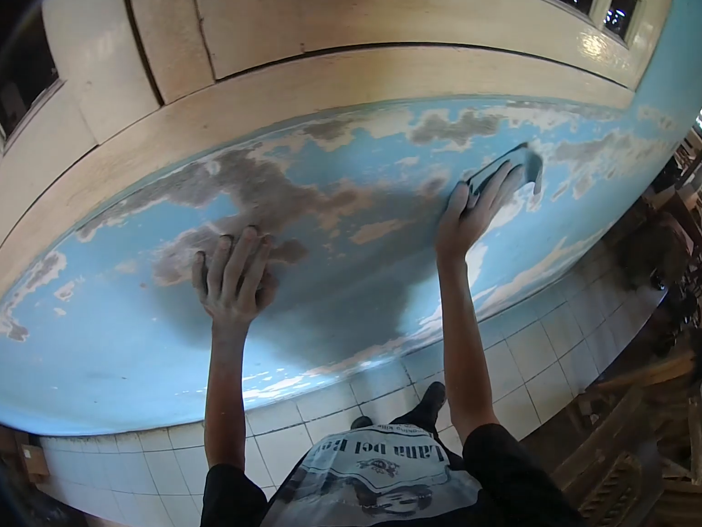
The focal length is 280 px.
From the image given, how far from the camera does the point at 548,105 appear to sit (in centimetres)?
21.4

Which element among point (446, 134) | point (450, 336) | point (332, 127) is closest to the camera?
point (332, 127)

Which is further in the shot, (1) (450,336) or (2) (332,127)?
(1) (450,336)

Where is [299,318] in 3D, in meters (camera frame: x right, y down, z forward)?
(-0.090, 0.095, 0.474)

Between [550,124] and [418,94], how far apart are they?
0.646 feet

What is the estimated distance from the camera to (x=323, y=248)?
32.6cm

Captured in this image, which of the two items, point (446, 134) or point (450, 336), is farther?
point (450, 336)

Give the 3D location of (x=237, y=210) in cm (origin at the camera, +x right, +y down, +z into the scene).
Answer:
(-10.0, -4.6, 22.8)

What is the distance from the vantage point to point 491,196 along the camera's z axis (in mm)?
313

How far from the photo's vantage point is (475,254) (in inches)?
20.55

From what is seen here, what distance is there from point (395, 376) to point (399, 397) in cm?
11.8

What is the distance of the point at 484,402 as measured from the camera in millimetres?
329

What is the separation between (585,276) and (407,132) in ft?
7.315

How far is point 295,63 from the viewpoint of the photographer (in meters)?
0.139

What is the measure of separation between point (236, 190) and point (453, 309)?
1.010ft

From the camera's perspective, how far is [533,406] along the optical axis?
4.044 feet

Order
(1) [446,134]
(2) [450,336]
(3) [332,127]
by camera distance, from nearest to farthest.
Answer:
(3) [332,127] → (1) [446,134] → (2) [450,336]

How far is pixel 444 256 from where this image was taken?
0.364m

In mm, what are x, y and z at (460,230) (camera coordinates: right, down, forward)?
(139, -43, 340)

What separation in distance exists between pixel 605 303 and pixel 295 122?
232.5 cm

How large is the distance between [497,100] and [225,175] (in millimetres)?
245

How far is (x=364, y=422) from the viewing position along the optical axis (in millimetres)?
1273

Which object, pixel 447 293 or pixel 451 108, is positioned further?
pixel 447 293
